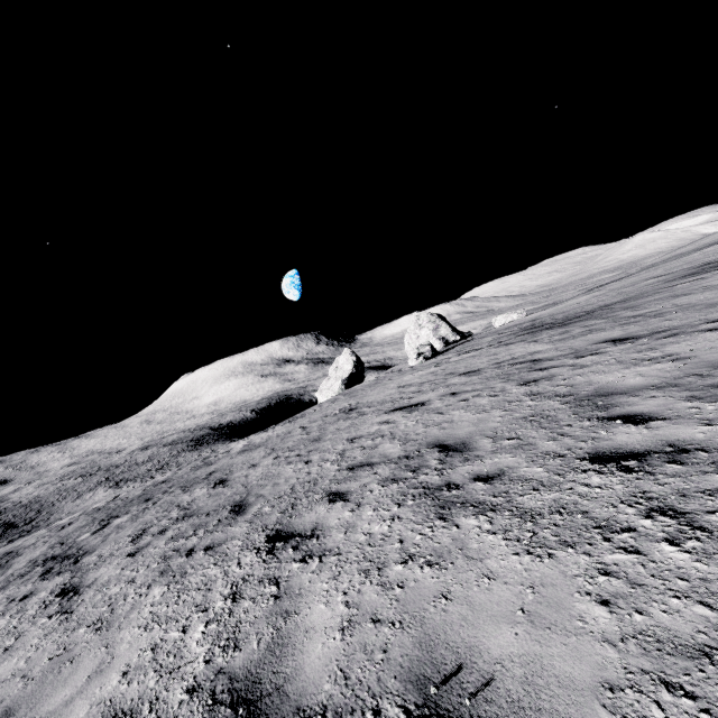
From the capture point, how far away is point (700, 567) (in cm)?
231

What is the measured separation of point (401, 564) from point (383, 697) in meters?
1.18

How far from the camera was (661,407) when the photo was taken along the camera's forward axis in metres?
4.50

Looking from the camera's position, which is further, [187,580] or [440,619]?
[187,580]

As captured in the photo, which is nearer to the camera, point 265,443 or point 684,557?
point 684,557

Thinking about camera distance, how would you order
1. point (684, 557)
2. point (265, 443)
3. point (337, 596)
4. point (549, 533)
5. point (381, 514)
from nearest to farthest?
1. point (684, 557)
2. point (549, 533)
3. point (337, 596)
4. point (381, 514)
5. point (265, 443)

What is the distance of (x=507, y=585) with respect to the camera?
2.70 metres

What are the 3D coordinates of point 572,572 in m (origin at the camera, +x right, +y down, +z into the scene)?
(1.55, 1.55, 2.60)

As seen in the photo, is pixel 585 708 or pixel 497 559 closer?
pixel 585 708

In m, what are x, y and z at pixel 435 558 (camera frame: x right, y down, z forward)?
(0.70, 1.82, 3.28)

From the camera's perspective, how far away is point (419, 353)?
2503 centimetres

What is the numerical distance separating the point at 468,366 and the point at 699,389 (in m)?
8.90

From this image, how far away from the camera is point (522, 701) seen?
6.33ft

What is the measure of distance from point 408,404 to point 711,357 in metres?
6.58

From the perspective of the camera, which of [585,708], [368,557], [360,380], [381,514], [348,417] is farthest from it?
[360,380]

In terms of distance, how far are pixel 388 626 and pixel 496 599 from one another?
0.83 m

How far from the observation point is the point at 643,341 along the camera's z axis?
7594 mm

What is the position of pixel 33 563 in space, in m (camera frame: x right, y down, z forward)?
(-8.11, 5.09, 8.93)

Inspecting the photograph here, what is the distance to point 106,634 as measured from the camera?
4.11m

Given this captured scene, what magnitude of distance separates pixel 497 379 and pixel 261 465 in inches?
267

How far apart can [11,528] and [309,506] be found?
94.4 meters

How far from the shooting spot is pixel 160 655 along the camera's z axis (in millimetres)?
3398

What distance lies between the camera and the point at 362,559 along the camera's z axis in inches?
145
